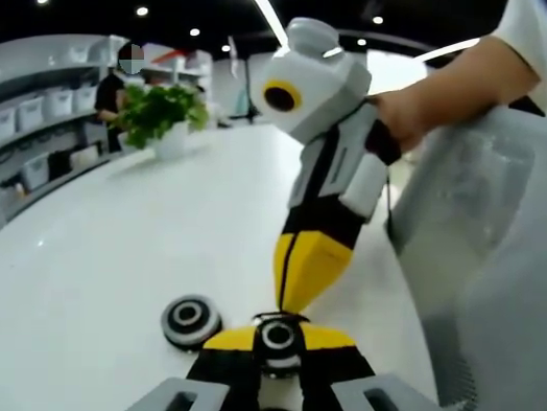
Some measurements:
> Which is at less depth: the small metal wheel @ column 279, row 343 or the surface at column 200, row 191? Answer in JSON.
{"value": "small metal wheel @ column 279, row 343"}
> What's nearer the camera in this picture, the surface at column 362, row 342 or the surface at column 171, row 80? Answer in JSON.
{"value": "surface at column 362, row 342"}
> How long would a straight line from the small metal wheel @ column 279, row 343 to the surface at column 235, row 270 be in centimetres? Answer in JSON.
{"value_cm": 9.7}
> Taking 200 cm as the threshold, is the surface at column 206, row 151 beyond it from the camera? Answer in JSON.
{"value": false}
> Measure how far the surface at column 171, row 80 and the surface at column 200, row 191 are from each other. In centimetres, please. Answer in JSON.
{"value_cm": 354.3}
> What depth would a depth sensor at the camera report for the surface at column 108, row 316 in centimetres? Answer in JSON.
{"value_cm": 13.8}
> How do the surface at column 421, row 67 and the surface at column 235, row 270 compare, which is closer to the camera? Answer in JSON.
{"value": "surface at column 235, row 270"}
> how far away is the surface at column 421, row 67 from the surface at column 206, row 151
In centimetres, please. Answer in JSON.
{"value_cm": 571.0}
